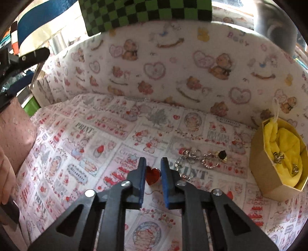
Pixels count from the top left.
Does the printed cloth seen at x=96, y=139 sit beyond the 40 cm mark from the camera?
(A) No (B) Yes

A

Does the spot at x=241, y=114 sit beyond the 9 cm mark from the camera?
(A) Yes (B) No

A

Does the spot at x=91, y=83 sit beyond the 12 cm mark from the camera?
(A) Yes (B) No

A

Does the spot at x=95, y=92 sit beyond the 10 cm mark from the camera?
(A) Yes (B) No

A

